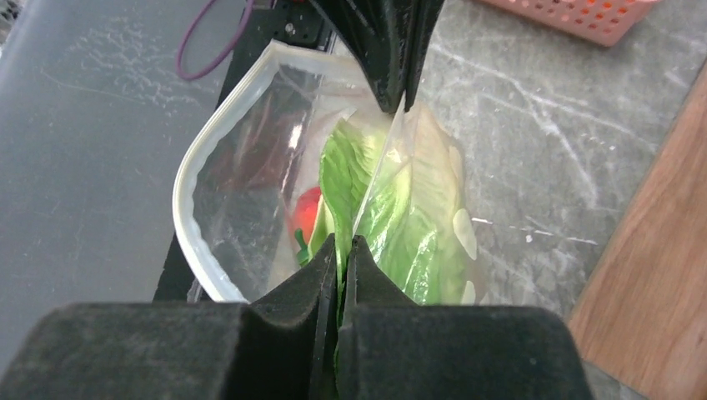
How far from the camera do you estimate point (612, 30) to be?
365 millimetres

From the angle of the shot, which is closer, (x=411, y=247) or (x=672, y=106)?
(x=411, y=247)

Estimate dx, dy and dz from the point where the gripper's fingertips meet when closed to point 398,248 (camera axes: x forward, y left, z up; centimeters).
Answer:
(2.1, -2.4, -0.5)

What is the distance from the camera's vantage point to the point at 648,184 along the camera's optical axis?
0.340 m

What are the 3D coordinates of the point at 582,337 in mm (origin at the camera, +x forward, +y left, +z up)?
(320, -198, -124)

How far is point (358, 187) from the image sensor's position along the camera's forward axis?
165mm

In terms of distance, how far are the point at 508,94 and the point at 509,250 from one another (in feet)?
0.562

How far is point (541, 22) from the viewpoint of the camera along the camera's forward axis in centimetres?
40.4

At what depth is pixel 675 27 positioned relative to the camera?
1.260 ft

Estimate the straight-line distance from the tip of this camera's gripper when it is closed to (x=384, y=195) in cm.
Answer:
3.4

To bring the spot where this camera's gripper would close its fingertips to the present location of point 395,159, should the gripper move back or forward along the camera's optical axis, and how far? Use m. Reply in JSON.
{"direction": "forward", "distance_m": 0.036}

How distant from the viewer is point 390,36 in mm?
155

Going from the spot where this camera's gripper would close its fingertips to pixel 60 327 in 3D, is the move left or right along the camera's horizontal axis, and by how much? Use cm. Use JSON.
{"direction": "left", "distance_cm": 2.1}

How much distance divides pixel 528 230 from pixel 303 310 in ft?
1.109

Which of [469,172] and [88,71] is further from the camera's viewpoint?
[88,71]

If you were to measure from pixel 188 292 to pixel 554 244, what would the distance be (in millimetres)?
388

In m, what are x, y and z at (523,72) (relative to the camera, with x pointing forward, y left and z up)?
(0.400, -0.182, 0.140)

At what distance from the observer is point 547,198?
0.364 m

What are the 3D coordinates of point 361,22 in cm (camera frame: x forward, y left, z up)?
(16.5, -0.1, 8.1)

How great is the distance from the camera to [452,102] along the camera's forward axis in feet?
1.331

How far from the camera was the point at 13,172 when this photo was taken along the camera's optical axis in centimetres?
48.1

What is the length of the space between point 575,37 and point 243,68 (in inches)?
15.50

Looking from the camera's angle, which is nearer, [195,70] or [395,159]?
[395,159]

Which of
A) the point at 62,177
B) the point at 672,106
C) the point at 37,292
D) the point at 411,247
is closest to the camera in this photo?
the point at 411,247

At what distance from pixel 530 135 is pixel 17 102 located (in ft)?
2.250

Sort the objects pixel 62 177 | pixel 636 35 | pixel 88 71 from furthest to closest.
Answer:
pixel 88 71
pixel 62 177
pixel 636 35

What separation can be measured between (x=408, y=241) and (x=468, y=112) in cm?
27.0
